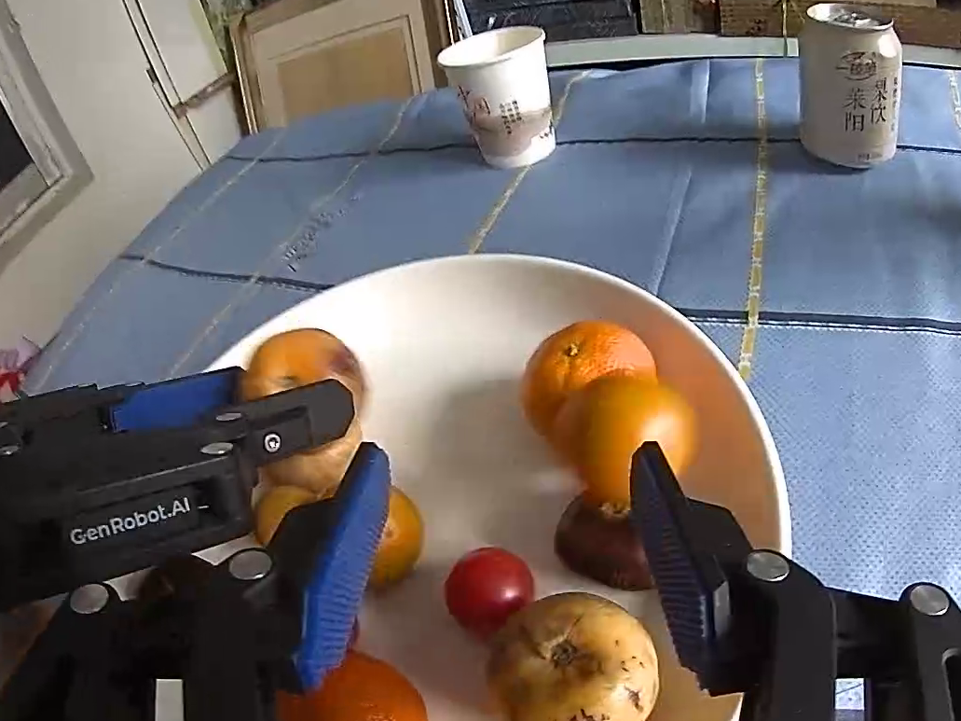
(1) What is the camera-frame offset (left/right, up/down, forward/back) of the red tomato @ (x=490, y=581) relative to the white plate @ (x=444, y=337)?
A. 0.025 m to the left, 0.064 m up, 0.108 m back B. 0.025 m to the right, 0.064 m down, 0.108 m back C. 0.025 m to the left, 0.064 m down, 0.108 m back D. 0.025 m to the right, 0.064 m up, 0.108 m back
Solution: B
(2) Is the measured width of the paper cup below 0.04 m?
A. Yes B. No
Solution: B
(3) As the camera sees it, how much left or right, up or down, and forward or back does the small orange fruit @ (x=610, y=417) need to travel to get to the red tomato @ (x=490, y=581)?
A. 0.032 m to the right, 0.048 m up, 0.000 m back B. 0.032 m to the left, 0.048 m up, 0.000 m back C. 0.032 m to the right, 0.048 m down, 0.000 m back D. 0.032 m to the left, 0.048 m down, 0.000 m back
Solution: D
